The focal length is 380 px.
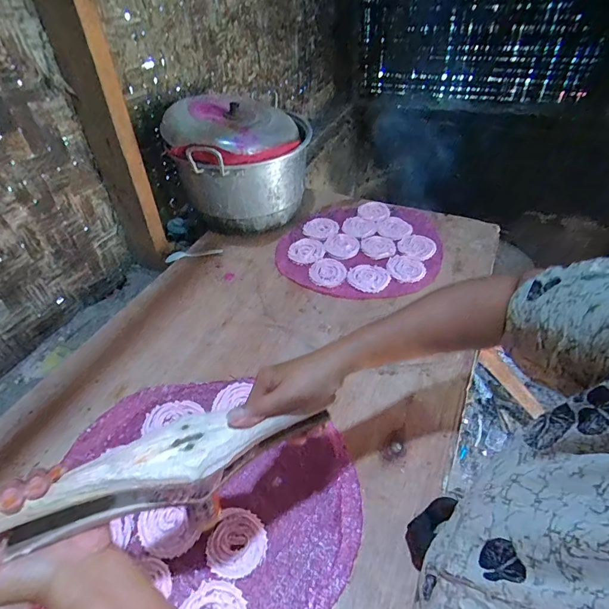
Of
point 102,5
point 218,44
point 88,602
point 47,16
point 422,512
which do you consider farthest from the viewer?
point 218,44

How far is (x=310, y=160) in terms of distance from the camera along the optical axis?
5.066 feet

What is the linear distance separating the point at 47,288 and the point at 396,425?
0.74 m

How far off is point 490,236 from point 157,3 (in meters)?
0.86

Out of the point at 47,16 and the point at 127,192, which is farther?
the point at 127,192

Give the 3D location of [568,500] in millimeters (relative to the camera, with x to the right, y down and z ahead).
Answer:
(174, 129, 253)

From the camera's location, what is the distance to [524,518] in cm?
26.9

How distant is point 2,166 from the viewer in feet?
2.17

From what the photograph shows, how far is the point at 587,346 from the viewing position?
292 millimetres

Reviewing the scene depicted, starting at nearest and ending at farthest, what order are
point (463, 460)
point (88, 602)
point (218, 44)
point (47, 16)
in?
point (88, 602) → point (47, 16) → point (218, 44) → point (463, 460)

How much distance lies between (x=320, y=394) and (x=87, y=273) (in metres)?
0.72

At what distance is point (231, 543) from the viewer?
1.480 feet

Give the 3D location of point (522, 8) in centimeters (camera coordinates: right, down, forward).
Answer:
(80.4, -109.3, 141.8)

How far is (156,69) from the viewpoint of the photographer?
851mm

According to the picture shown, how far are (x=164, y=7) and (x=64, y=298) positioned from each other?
656mm

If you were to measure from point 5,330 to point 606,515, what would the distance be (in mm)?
920

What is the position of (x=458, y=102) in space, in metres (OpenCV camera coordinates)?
(0.662, -0.867, 1.649)

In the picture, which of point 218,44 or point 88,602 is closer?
point 88,602

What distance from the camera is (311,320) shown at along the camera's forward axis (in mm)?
713

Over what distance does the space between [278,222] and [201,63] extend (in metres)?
0.46

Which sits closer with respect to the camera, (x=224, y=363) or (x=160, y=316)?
(x=224, y=363)

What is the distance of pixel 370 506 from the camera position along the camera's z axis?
48.0cm

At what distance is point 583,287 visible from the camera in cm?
32.9
